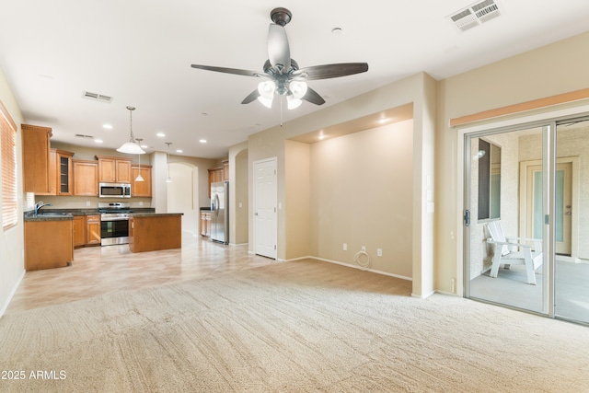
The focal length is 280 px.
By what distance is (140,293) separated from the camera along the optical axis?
3629mm

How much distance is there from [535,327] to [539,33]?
2.78 m

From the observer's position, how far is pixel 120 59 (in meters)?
3.01

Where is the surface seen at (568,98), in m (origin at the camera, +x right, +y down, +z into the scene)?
(2.63, -0.94, 2.65)

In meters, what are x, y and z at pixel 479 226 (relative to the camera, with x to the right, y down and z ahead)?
(2.31, 0.38, 3.46)

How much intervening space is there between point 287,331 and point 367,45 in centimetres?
291

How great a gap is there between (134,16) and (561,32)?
3855 mm

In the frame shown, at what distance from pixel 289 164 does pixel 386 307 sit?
3.29 meters

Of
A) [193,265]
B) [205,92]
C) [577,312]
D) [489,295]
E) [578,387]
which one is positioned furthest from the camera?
[193,265]

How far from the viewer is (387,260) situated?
4520 mm

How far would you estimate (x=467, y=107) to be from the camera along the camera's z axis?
3.35m

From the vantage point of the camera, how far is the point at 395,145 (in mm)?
4418

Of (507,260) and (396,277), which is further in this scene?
(396,277)

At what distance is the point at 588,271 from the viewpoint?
281 centimetres

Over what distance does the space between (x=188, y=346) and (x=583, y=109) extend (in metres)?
4.19

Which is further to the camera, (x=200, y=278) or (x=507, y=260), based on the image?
(x=200, y=278)

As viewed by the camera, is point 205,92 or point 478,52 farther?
point 205,92

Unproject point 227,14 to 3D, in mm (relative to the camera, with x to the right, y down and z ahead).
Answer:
(-555, -1515, 2297)

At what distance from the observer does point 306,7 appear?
7.28 ft

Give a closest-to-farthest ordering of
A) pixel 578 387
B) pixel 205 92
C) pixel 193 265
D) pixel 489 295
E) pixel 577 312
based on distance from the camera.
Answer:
1. pixel 578 387
2. pixel 577 312
3. pixel 489 295
4. pixel 205 92
5. pixel 193 265

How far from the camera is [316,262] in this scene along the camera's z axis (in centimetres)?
539

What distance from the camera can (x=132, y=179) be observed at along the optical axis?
827 centimetres

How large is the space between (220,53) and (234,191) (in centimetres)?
478
